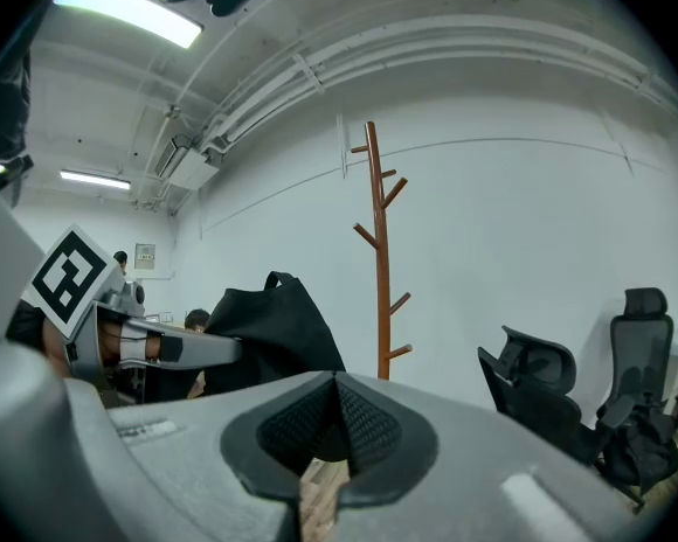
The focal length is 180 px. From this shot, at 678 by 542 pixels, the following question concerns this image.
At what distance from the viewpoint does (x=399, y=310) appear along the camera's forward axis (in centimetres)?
104.6

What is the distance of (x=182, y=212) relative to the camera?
9.391 feet

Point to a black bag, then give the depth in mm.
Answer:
[270, 326], 168 mm

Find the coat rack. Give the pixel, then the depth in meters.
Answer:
[379, 251], 0.440 meters

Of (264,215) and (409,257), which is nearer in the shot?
(409,257)

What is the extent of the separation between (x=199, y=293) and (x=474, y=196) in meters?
3.392

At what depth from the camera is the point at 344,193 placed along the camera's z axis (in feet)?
4.216

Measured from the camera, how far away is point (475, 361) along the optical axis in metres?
0.809

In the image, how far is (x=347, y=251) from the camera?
1.243 m

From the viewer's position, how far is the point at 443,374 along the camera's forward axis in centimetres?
88.2

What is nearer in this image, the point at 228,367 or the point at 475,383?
the point at 228,367

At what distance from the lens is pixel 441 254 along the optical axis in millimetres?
960

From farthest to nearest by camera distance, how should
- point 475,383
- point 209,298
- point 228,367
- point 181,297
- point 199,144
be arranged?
point 181,297, point 209,298, point 199,144, point 475,383, point 228,367

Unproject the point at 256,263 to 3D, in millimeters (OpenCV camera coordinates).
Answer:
(-825, -82, 1673)

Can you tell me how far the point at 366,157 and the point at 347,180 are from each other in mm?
233

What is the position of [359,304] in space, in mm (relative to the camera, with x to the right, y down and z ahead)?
(140, 226, 1180)

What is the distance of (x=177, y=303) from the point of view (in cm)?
283.5

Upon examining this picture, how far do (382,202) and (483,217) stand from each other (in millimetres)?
850

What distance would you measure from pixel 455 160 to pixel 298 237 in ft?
4.206
